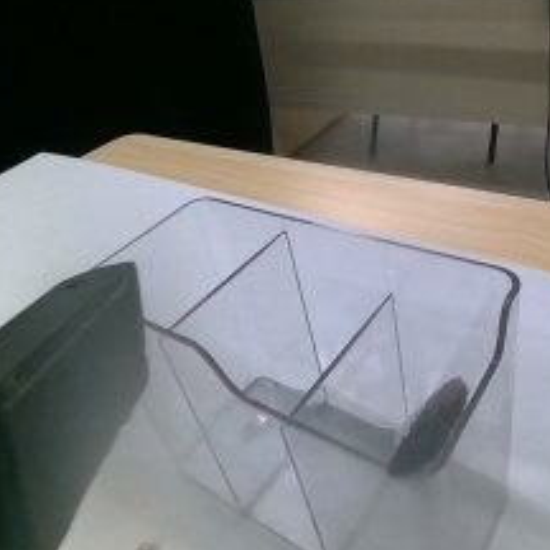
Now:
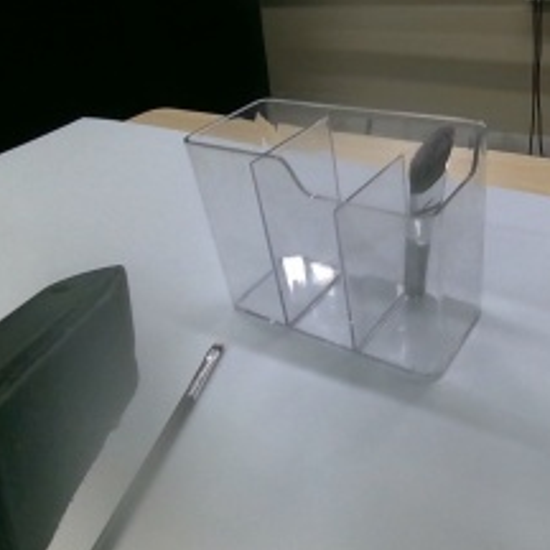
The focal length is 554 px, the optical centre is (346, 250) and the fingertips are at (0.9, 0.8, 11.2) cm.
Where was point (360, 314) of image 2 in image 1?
[329, 511]
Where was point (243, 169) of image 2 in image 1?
[153, 343]
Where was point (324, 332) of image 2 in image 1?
[288, 528]
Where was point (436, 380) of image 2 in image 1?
out of view
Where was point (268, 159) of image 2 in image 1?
[179, 341]
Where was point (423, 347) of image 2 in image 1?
out of view
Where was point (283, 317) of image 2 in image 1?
[234, 499]
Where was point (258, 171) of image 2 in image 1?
[170, 353]
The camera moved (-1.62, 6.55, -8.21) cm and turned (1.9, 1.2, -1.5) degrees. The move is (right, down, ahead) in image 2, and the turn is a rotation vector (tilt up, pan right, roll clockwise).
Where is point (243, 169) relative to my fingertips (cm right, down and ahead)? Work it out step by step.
Match in image 1: (153, 343)
Lens distortion: small
Corrected for the turn = (153, 343) rotated by (-1.9, -1.2, 1.5) degrees = (136, 357)
Shift in y = 357 - 169 = 188 px
Pixels from centre = 357 - 250 = 107 px
Depth = (focal length × move down - pixels from centre × move ahead) / shift = (554 × 6.55 - 107 × (-8.21)) / 188 = (3628.7 - (-878.47)) / 188 = 4507.17 / 188 = 24.0 cm
Right of the camera = (x - centre x) × depth / focal length = (243 - 346) × 24.0 / 554 = -4.5 cm
Down from the camera = (y - centre y) × depth / focal length = (169 - 250) × 24.0 / 554 = -3.5 cm
From the fingertips = (right, down, depth) - fingertips = (-4.5, -3.5, 24.0) - (0.9, 0.8, 11.2) = (-5.4, -4.3, 12.8) cm
Between the fingers? no
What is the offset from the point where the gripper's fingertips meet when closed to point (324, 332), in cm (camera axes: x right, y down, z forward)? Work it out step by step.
Match in image 1: (288, 528)
Lens distortion: small
Corrected for the turn = (288, 528) rotated by (-1.9, -1.2, 1.5) degrees = (267, 550)
Shift in y = 550 - 332 = 218 px
Pixels from centre = 550 - 250 = 300 px
Depth = (focal length × move down - pixels from centre × move ahead) / shift = (554 × 6.55 - 300 × (-8.21)) / 218 = (3628.7 - (-2463)) / 218 = 6091.7 / 218 = 27.9 cm
Right of the camera = (x - centre x) × depth / focal length = (324 - 346) × 27.9 / 554 = -1.1 cm
Down from the camera = (y - centre y) × depth / focal length = (332 - 250) × 27.9 / 554 = 4.1 cm
From the fingertips = (right, down, depth) - fingertips = (-1.1, 4.1, 27.9) - (0.9, 0.8, 11.2) = (-2.0, 3.3, 16.7) cm
Between the fingers? no
